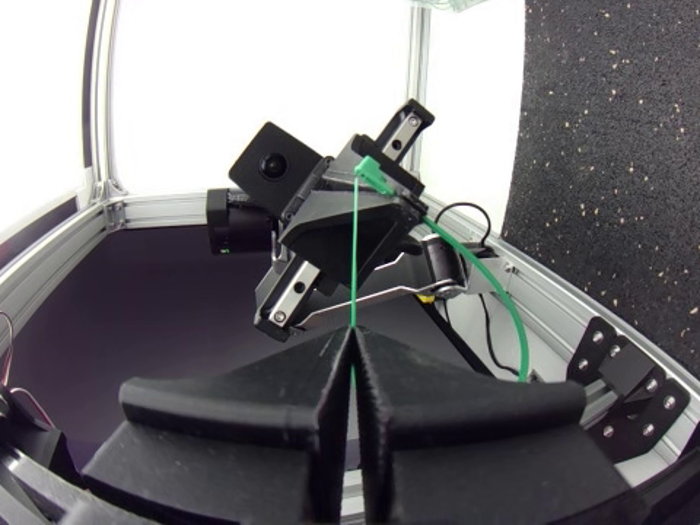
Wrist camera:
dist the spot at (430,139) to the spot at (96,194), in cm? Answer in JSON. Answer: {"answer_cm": 78.3}
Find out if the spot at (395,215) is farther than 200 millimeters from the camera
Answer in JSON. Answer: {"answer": false}
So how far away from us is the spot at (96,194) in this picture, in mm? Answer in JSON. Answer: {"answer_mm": 583}
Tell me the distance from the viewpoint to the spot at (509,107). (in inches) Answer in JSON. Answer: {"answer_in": 17.2}
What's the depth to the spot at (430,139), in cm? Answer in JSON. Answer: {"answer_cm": 70.2}
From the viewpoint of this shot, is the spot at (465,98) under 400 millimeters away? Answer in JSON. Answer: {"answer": false}
